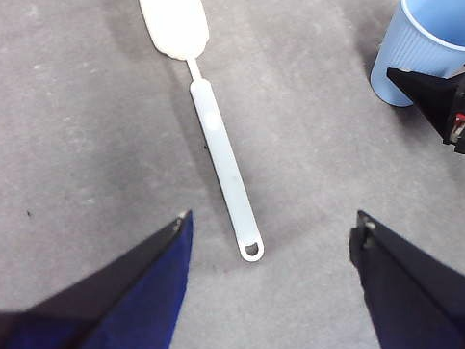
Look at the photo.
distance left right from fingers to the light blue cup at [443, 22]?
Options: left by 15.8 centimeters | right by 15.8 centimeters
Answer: right by 15.8 centimeters
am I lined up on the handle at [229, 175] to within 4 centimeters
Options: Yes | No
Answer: No
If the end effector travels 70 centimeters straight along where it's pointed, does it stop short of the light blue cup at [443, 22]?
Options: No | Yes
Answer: No
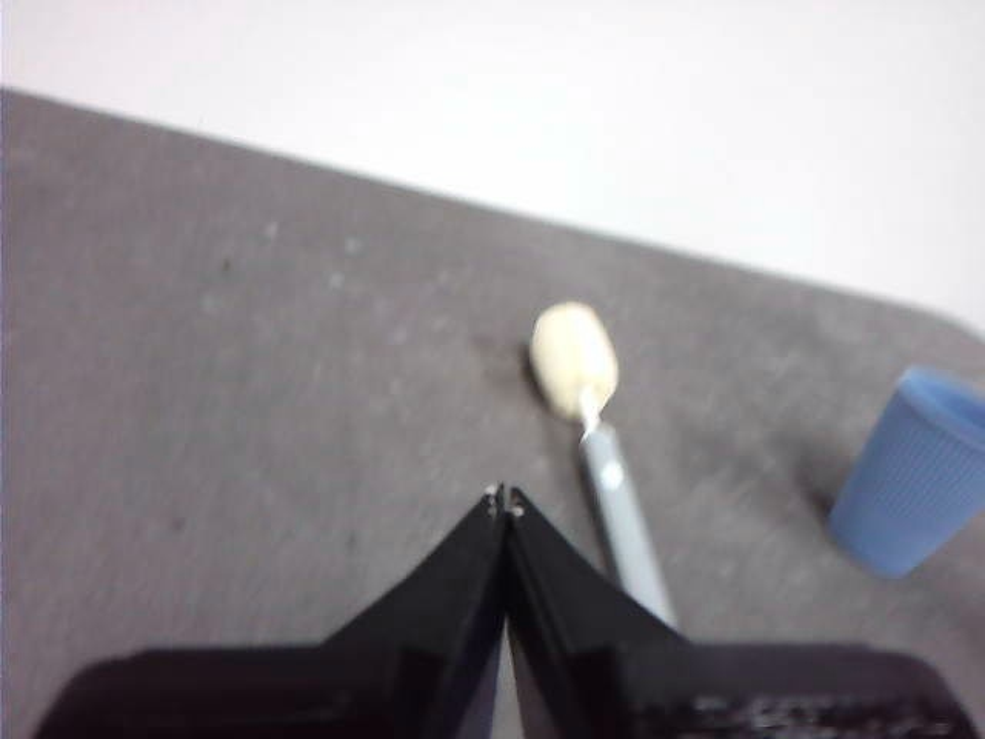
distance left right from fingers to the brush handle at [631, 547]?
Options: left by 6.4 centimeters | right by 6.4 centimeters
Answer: right by 6.4 centimeters
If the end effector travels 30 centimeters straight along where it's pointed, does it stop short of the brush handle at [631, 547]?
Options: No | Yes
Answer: No
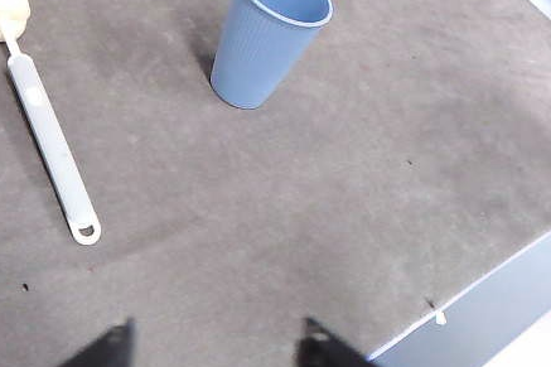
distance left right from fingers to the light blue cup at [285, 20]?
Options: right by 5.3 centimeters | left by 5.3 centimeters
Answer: right by 5.3 centimeters
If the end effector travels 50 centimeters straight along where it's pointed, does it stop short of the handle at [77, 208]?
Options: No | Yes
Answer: No
